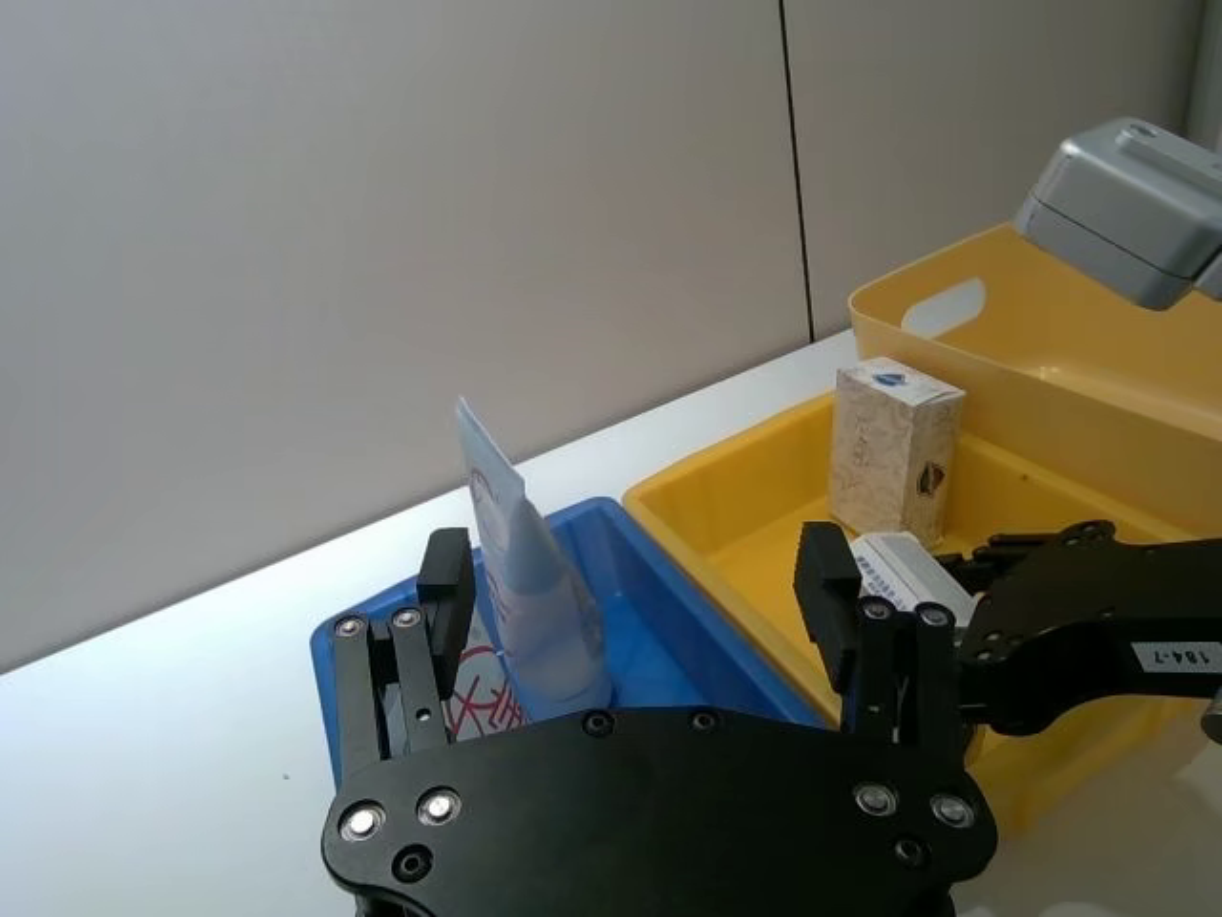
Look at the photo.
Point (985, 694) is 14cm above the tabletop.
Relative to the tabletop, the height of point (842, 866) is 23cm.
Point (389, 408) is 8cm above the tabletop.
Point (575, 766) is 24cm above the tabletop.
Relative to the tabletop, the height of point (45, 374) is 18cm.
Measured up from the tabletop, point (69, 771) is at 0cm.
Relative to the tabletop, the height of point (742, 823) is 23cm.
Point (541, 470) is 0cm above the tabletop.
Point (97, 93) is 31cm above the tabletop.
